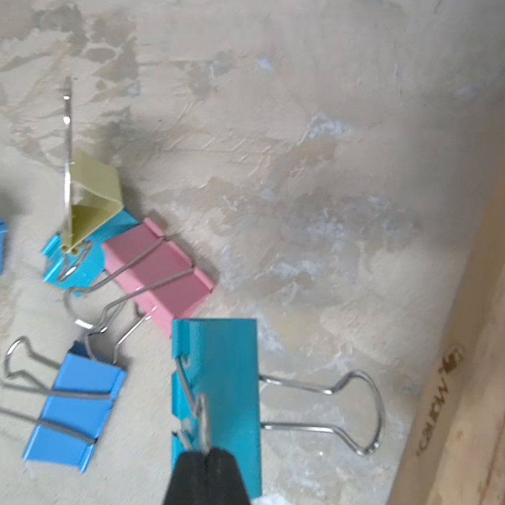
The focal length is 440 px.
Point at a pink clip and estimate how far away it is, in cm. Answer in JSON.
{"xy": [175, 297], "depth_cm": 21.0}
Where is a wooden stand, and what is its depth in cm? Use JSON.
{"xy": [471, 480], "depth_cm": 14.1}
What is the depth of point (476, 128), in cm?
20.8
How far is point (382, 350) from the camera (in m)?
0.202
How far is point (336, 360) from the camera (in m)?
0.206
